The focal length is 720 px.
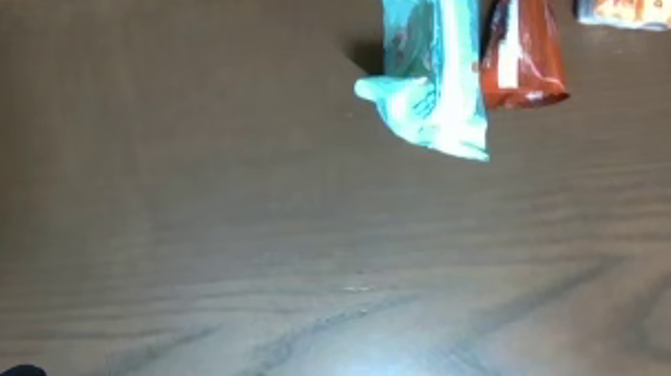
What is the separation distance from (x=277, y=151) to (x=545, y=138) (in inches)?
5.64

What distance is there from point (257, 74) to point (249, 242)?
88 mm

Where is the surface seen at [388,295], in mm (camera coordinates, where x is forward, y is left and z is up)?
(383, -29, -56)

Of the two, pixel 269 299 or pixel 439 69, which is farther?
pixel 269 299

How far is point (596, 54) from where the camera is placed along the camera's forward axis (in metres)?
0.379

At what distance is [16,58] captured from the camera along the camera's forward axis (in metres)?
0.375

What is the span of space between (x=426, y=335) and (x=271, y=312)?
0.271 ft

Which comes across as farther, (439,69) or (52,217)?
(52,217)

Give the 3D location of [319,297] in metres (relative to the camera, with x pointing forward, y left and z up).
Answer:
(0.383, 0.007, -0.057)

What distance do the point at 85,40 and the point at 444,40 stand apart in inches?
7.22

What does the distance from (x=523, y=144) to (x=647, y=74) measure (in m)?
0.080

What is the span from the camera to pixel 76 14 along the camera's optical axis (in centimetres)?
37.5

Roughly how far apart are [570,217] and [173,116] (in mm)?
217

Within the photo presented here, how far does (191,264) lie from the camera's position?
0.381 meters

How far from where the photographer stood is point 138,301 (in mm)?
382

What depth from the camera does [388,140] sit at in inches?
14.93

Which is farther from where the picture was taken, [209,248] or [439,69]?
[209,248]

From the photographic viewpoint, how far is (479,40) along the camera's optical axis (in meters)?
0.359

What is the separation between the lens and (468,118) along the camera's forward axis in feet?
1.139

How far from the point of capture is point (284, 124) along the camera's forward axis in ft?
1.241

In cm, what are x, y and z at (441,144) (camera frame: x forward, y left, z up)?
(35.9, -5.4, 2.2)
